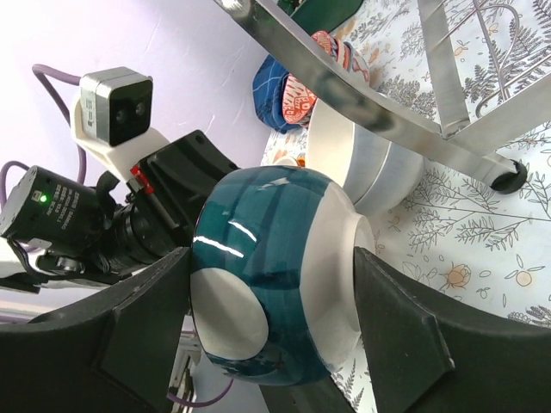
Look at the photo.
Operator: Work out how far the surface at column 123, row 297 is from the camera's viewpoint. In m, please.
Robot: 0.088 m
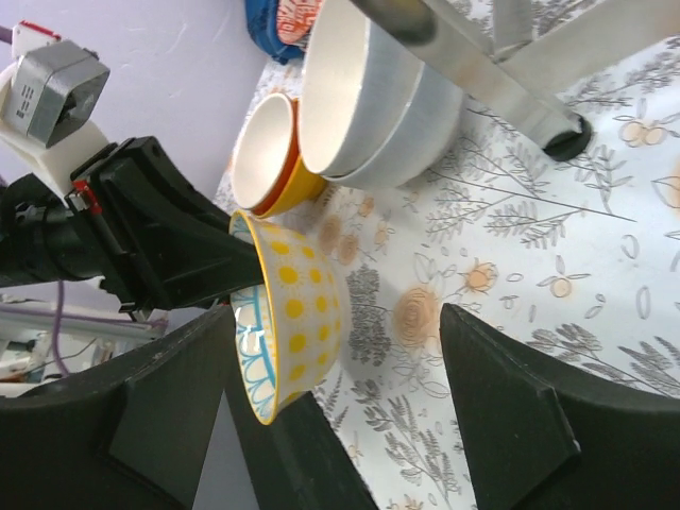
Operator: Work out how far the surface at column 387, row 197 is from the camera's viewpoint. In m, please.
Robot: 0.328 m
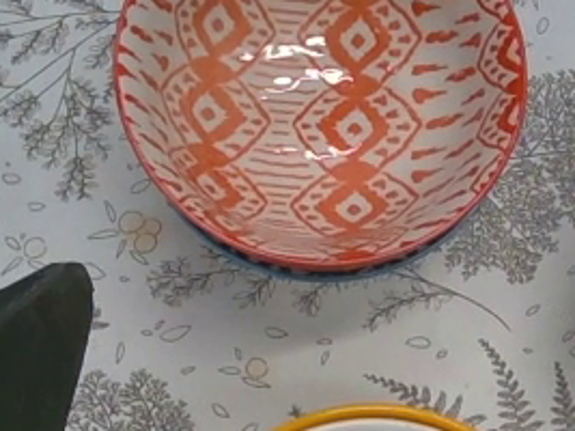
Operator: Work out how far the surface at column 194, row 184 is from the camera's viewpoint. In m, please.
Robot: 0.252 m
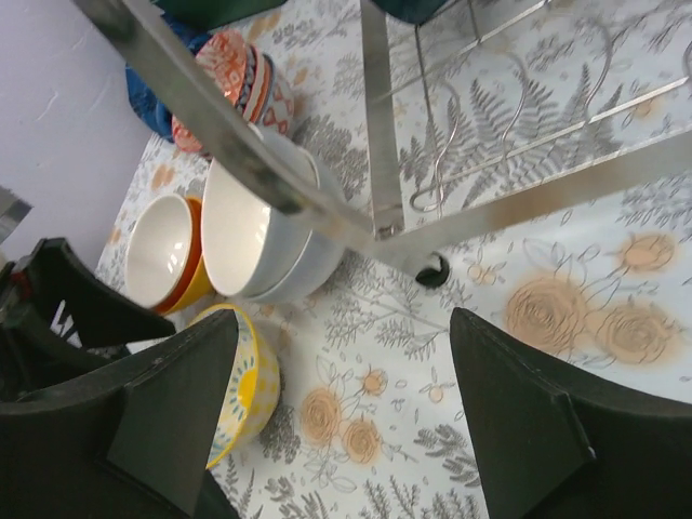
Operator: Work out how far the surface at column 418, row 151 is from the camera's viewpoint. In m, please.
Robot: 0.313 m
